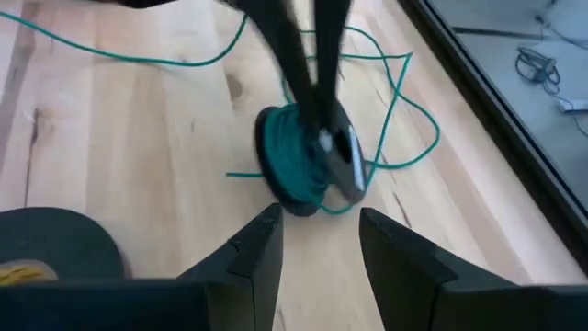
Looking at the small black spool seen at (x=293, y=165) and the spot at (x=438, y=202), what sits nearer the lens is the small black spool seen at (x=293, y=165).
The spot at (x=494, y=150) is at a depth of 10 inches.
The straight-line distance between the spot at (x=40, y=87) and the small black spool seen at (x=293, y=165) is 6 inches.
Looking through the camera, the spot at (x=304, y=153) is about 6 inches away.
In camera coordinates, the spot at (x=70, y=161) has a depth of 6 inches.
The z-distance from the camera to the spot at (x=369, y=164) is 9 inches.
The actual distance between the spot at (x=304, y=153) and the spot at (x=70, y=161) is close to 5 inches.
